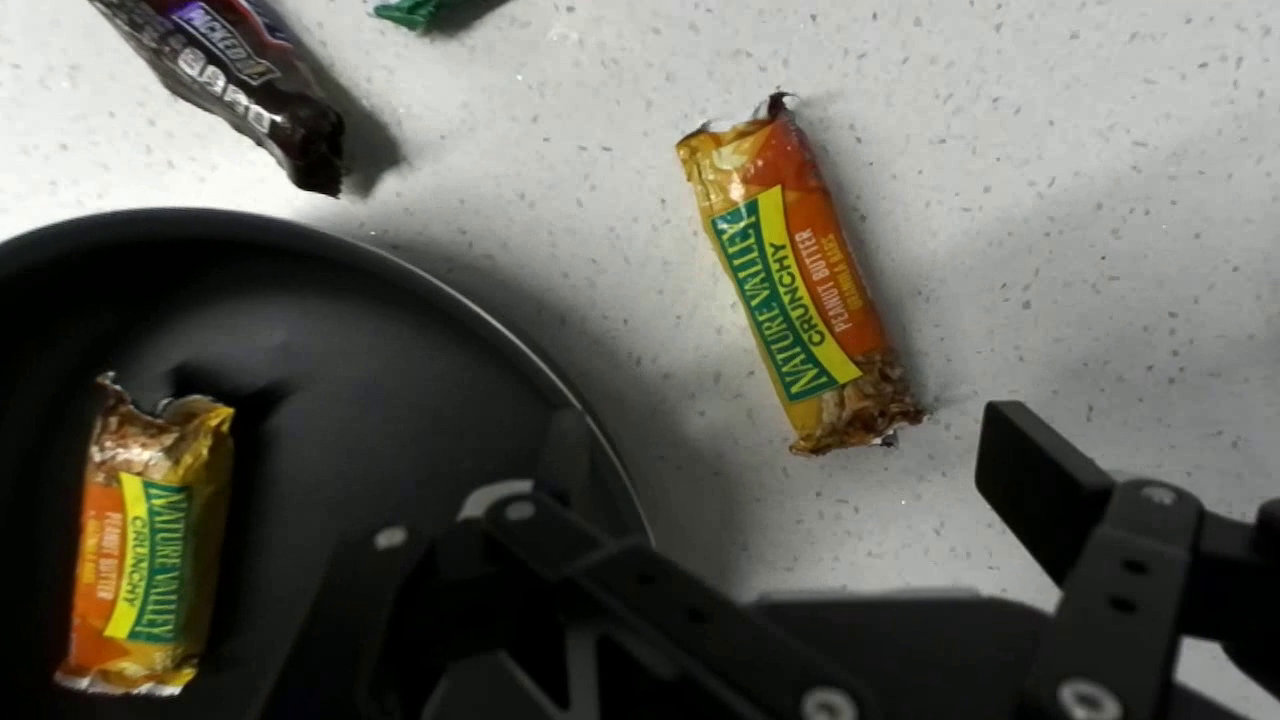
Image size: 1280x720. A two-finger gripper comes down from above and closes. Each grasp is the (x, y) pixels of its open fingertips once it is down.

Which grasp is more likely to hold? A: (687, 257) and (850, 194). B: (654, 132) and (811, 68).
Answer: A

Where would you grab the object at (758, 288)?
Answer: [[709, 316], [879, 246]]

